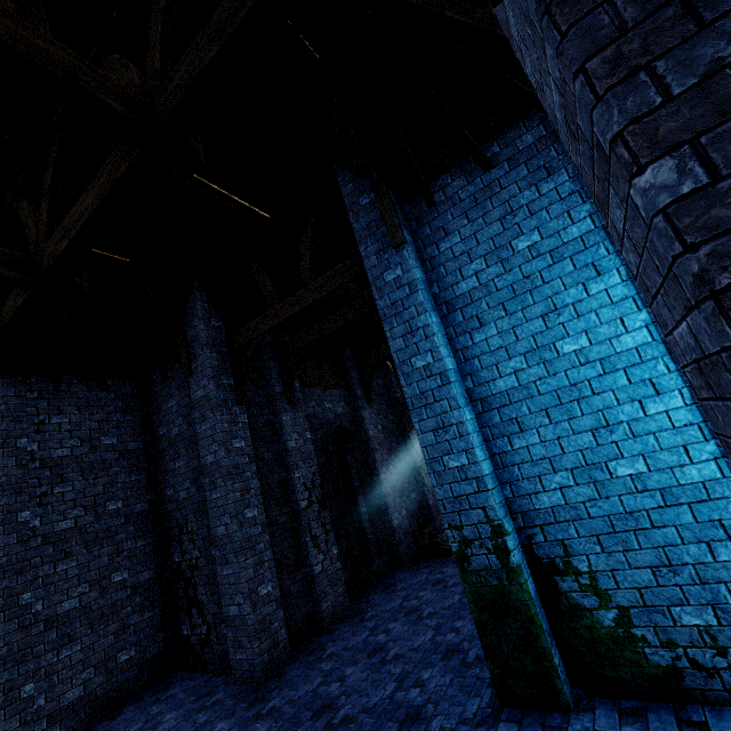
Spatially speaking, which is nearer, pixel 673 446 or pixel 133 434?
pixel 673 446

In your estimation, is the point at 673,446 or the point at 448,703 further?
the point at 448,703

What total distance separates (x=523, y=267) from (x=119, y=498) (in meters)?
9.98

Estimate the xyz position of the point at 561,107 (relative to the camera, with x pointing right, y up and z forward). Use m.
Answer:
(1.15, 1.51, 2.14)

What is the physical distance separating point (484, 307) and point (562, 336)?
3.57 feet

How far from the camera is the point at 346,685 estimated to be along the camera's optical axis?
585cm

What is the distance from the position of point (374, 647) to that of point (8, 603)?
22.3ft

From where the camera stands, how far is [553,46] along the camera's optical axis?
1761mm

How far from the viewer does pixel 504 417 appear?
196 inches

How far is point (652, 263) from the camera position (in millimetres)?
1750

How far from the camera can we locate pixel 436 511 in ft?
47.4

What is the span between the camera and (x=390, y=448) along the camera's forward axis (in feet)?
45.5

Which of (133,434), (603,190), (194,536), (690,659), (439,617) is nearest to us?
(603,190)

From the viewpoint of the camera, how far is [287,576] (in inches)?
323

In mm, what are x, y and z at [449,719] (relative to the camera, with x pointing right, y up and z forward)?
(1038, -4371, 4520)

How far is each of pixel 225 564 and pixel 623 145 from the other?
858cm

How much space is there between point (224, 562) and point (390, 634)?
11.8 ft

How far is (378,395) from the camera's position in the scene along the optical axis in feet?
48.1

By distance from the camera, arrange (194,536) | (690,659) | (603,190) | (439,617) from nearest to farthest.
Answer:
1. (603,190)
2. (690,659)
3. (439,617)
4. (194,536)

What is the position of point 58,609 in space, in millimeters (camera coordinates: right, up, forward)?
(-6070, -4827, 7234)

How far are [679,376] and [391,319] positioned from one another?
11.8ft

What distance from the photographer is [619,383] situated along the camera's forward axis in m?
4.32

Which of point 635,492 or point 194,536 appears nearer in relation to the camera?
point 635,492
